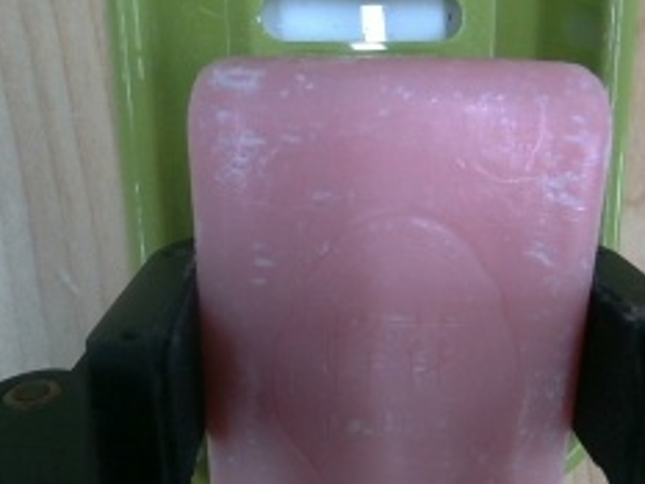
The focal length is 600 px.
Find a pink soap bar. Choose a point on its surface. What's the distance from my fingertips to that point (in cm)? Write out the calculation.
Where the fingertips would meet: at (392, 297), depth: about 11.2 cm
Pink soap bar: at (397, 175), depth: about 5.8 cm
Ahead = object depth - fingertip depth = 5.8 - 11.2 = -5.4 cm
Right of the fingertips: about -0.4 cm
Down from the fingertips: about -1.5 cm
Straight-line distance = sqrt(ahead^2 + right^2 + down^2) = sqrt((-5.4)^2 + (-0.4)^2 + (-1.5)^2) = 5.6 cm
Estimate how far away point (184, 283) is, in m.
0.074
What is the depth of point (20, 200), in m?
0.132
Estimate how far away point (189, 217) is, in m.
0.098
